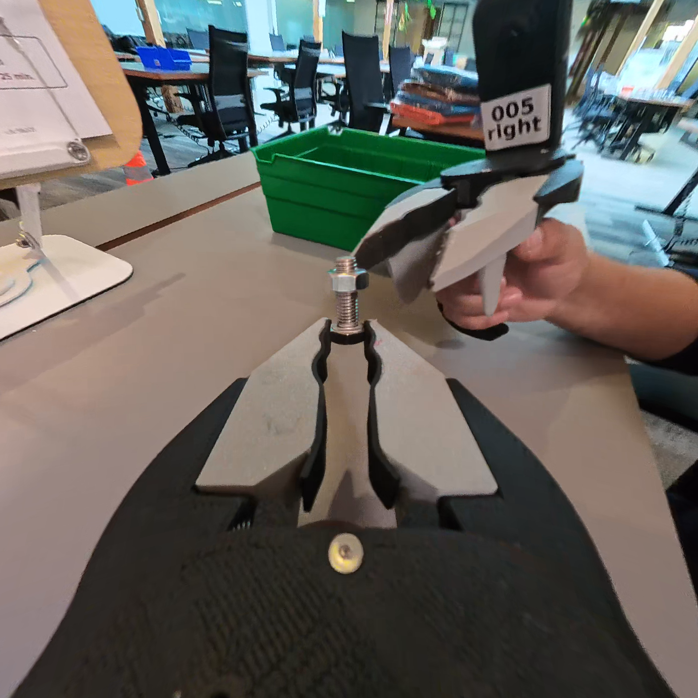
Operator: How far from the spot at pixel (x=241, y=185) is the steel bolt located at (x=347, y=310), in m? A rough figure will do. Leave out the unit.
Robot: 0.55
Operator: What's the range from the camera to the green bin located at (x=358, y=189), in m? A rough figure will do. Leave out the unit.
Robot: 0.33
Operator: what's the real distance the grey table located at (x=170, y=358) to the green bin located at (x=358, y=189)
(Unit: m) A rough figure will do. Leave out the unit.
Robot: 0.26
